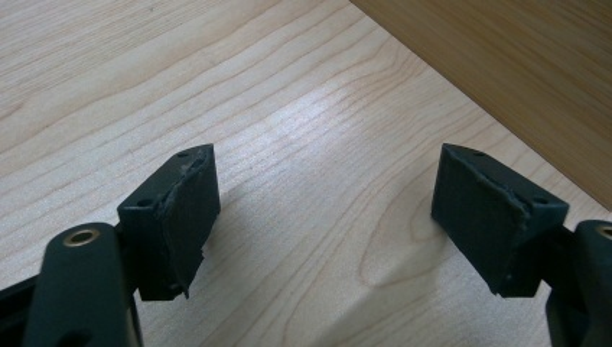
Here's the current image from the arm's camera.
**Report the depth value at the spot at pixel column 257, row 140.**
roughly 0.113 m

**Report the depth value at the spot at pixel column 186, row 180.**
roughly 0.073 m

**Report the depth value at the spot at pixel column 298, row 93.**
roughly 0.122 m

